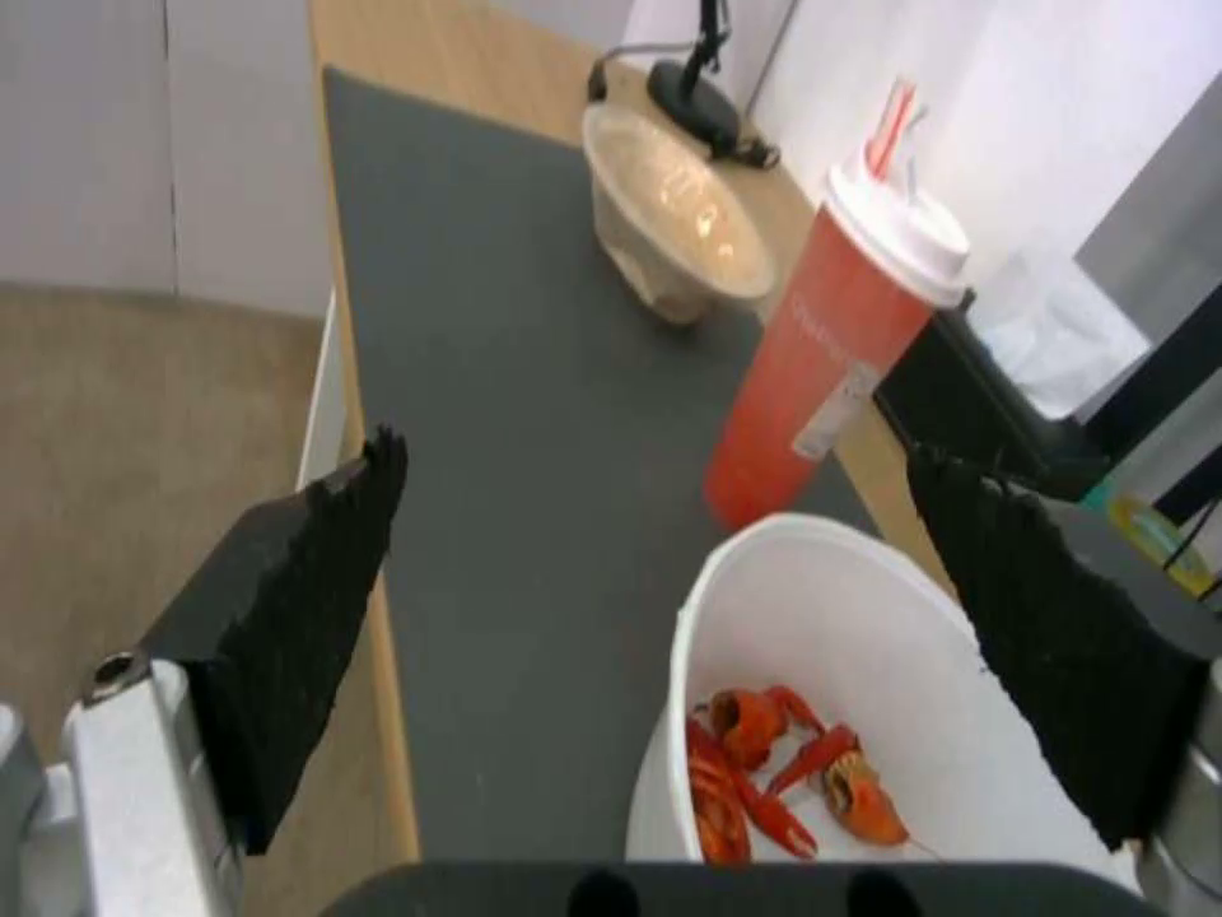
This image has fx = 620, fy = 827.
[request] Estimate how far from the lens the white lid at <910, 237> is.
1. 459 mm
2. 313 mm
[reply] 2.
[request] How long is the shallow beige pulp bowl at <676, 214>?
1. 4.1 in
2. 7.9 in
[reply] 2.
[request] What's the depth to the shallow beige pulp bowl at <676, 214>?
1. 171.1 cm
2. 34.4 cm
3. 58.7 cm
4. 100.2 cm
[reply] 3.
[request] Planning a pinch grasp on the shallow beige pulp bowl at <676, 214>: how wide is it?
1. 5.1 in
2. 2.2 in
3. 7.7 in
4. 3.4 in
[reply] 1.
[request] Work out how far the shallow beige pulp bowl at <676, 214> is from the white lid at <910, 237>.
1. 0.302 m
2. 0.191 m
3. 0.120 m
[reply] 1.
